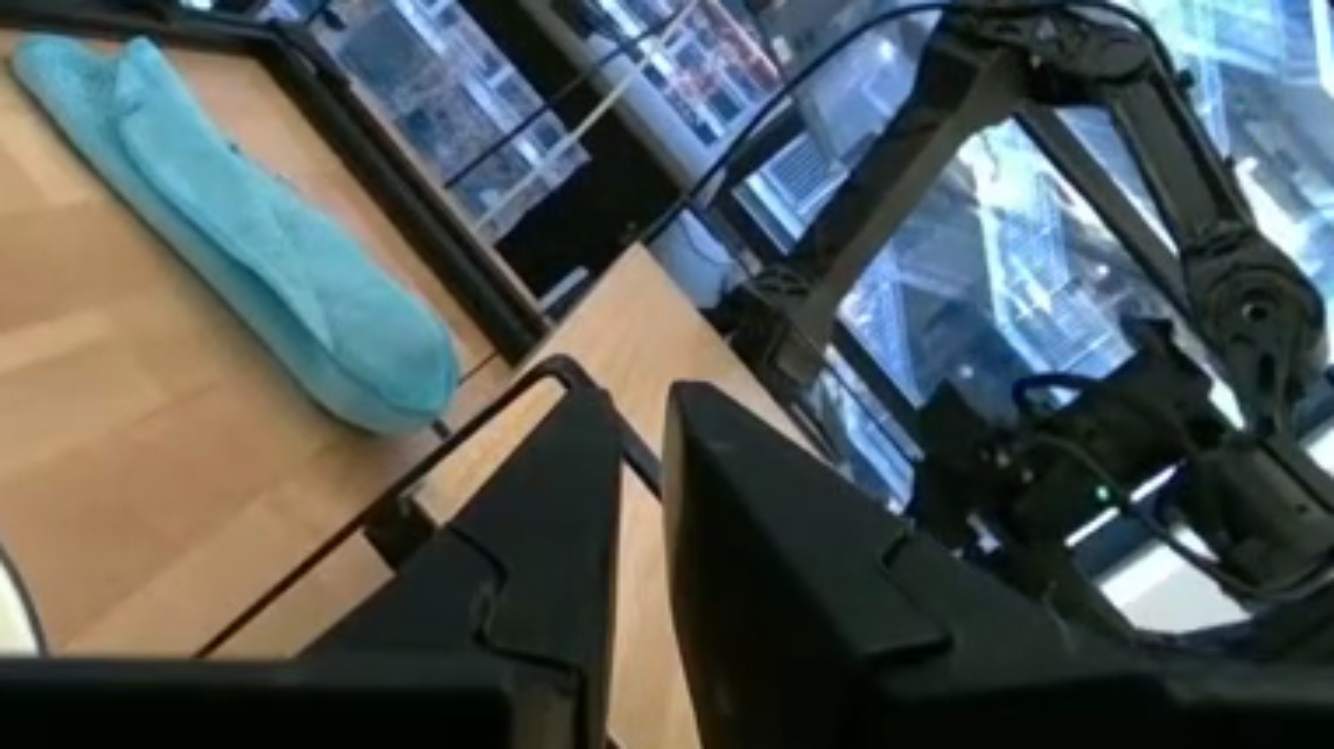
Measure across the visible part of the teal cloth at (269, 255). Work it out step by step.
Real size ≈ 24.5 cm
Opposite edges: (39, 36), (437, 415)
Apparent size = √((437 - 39)² + (415 - 36)²) = 550 px
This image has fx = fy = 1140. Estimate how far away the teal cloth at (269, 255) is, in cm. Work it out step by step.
Depth = focal length · real size / apparent size = 1140 · 24.5 / 550 = 50.8 cm
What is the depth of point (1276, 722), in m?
0.034
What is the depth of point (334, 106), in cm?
81.2
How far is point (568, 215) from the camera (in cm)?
114.6
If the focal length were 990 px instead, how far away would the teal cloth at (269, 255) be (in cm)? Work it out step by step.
Depth = focal length · real size / apparent size = 990 · 24.5 / 550 = 44.1 cm
